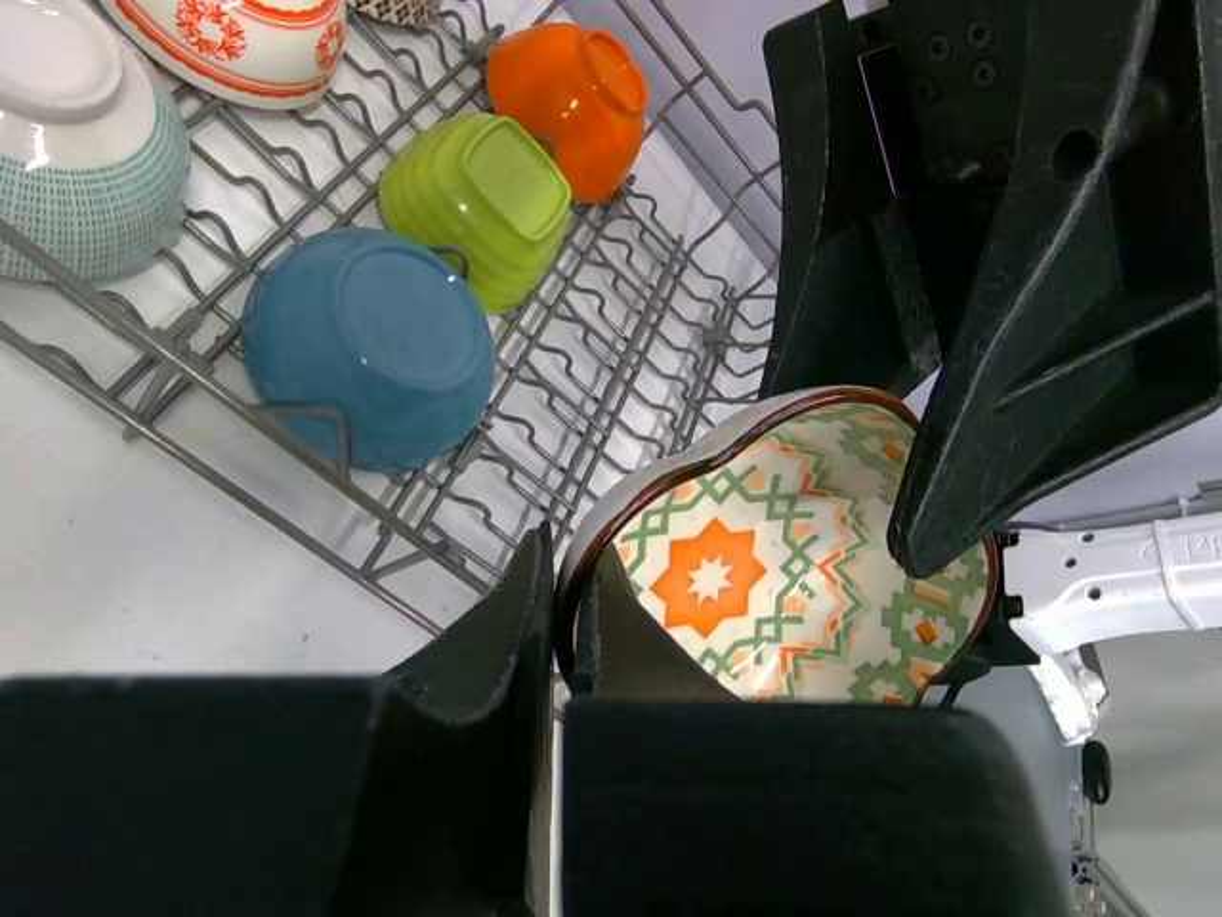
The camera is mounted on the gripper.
If the camera pans right, does the blue bowl at (375,344) leave the frame earlier or later than whatever is at the centre right now?
Answer:
earlier
If the arm reached for the image centre instead of the orange-and-white bowl at (241,39), which way would it be off from the orange-and-white bowl at (241,39), left or right?
Answer:
right
